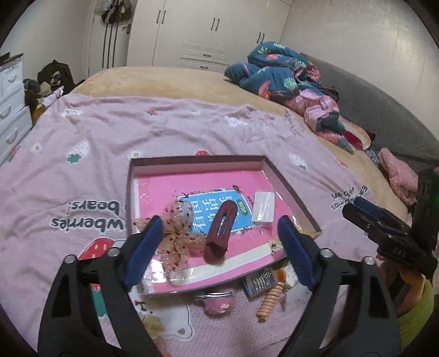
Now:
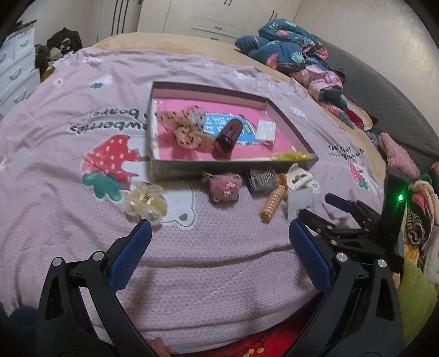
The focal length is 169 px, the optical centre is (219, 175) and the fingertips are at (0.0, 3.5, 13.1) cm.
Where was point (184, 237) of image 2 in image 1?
[184, 348]
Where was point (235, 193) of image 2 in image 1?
[230, 307]
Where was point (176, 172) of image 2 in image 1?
[167, 294]
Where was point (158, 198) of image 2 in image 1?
[154, 323]
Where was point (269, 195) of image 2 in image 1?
[267, 294]
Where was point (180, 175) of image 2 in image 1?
[173, 294]
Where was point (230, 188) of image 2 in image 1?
[224, 309]
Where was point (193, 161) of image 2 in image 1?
[182, 290]
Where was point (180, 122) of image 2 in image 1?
[164, 231]
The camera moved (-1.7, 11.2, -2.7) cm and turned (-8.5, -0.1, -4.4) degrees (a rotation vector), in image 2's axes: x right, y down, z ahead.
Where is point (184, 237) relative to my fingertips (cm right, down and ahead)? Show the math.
Same point in image 1: (184, 348)
Lens distortion: too large to triangulate
Depth by eye: about 16.8 cm
Right of the camera: about -3.7 cm
Down from the camera: about 6.6 cm
From the fingertips = (right, down, depth) - fingertips = (-3.7, 6.6, 16.8) - (0.0, 3.5, 13.1) = (-3.7, 3.1, 3.7) cm
Between the fingers? no
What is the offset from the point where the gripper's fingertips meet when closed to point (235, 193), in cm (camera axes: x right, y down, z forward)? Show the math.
Same point in image 1: (230, 307)
Lens distortion: too large to triangulate
Depth by eye: about 20.3 cm
Right of the camera = (x - centre x) * depth / focal length = (235 - 219) * 20.3 / 169 = 1.9 cm
Down from the camera = (y - centre y) * depth / focal length = (193 - 175) * 20.3 / 169 = 2.2 cm
From the fingertips = (right, down, depth) - fingertips = (1.9, 2.2, 20.3) - (0.0, 3.5, 13.1) = (1.9, -1.3, 7.2) cm
Between the fingers? no
